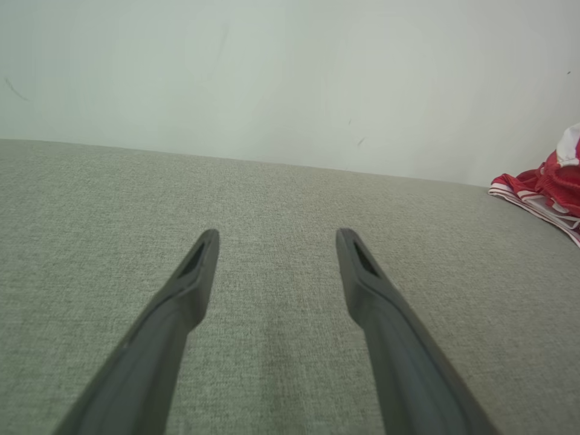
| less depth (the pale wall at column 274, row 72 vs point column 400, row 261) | point column 400, row 261 |
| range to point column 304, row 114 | 18.6 in |
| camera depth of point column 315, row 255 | 7.9 in |
